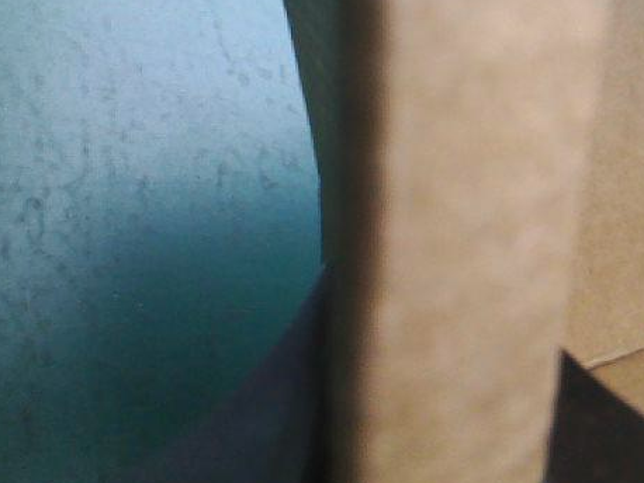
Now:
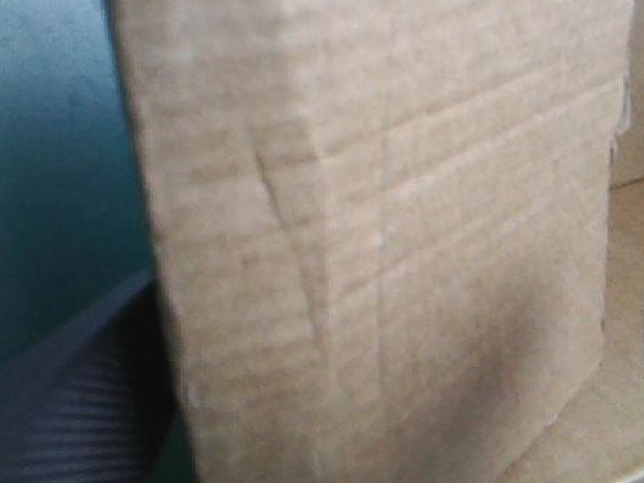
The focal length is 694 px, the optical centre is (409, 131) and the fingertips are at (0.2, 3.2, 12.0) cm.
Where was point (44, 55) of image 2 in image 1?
[197, 129]
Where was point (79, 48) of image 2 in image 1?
[227, 121]
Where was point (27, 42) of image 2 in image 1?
[183, 117]
